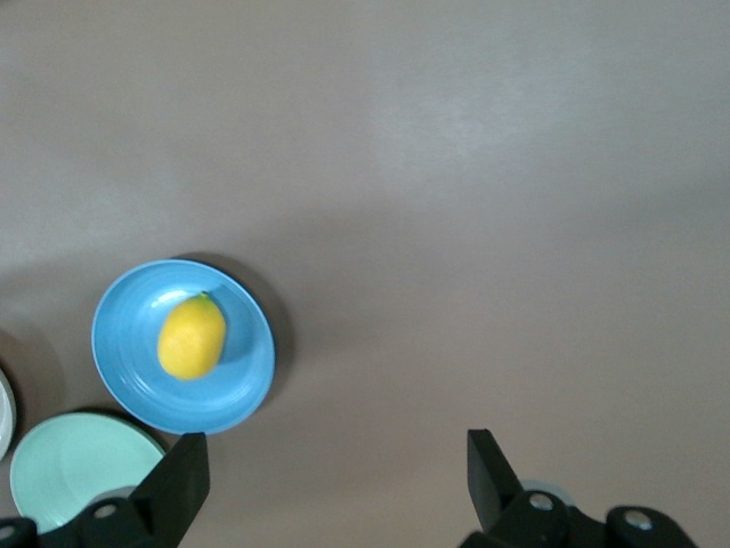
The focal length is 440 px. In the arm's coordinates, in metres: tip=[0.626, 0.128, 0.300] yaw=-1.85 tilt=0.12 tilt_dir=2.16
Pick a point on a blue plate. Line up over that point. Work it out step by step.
Blue plate: at (209, 404)
Where the gripper would land: (376, 273)
Offset right in the picture ~ -0.188 m
Offset up in the picture ~ -0.146 m
Picture right, in the arm's axes = (cos(yaw), sin(yaw)) = (cos(-1.85), sin(-1.85)) = (-0.276, -0.961)
Picture up, in the arm's axes = (-sin(yaw), cos(yaw)) = (0.961, -0.276)
Move = offset right * picture right + offset up * picture up = -0.188 * (-0.276, -0.961) + (-0.146) * (0.961, -0.276) = (-0.088, 0.221) m
Goal = tip + move = (0.626, 0.128) + (-0.088, 0.221) = (0.538, 0.349) m
Distance to move = sqrt((-0.088)**2 + 0.221**2) = 0.238 m
Already lined up (within 0.02 m)? 0.238 >= 0.02, so no
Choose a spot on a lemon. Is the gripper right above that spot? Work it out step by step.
Lemon: at (191, 339)
Where the gripper would land: (376, 273)
Offset right in the picture ~ -0.177 m
Offset up in the picture ~ -0.052 m
Picture right, in the arm's axes = (cos(yaw), sin(yaw)) = (cos(-1.85), sin(-1.85)) = (-0.276, -0.961)
Picture up, in the arm's axes = (-sin(yaw), cos(yaw)) = (0.961, -0.276)
Move = offset right * picture right + offset up * picture up = -0.177 * (-0.276, -0.961) + (-0.052) * (0.961, -0.276) = (-0.001, 0.184) m
Goal = tip + move = (0.626, 0.128) + (-0.001, 0.184) = (0.625, 0.312) m
Distance to move = sqrt((-0.001)**2 + 0.184**2) = 0.184 m
Lined up (within 0.02 m)? 0.184 >= 0.02, so no
